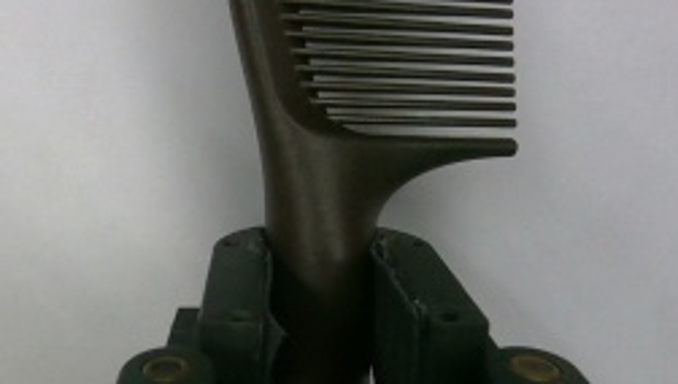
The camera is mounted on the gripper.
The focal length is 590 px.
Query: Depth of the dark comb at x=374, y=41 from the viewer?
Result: Depth: 0.083 meters.
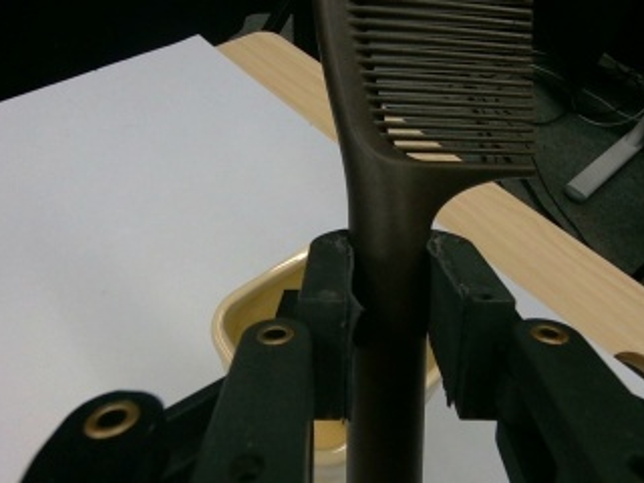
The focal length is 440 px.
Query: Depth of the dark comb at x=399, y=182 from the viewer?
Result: Depth: 0.077 meters.
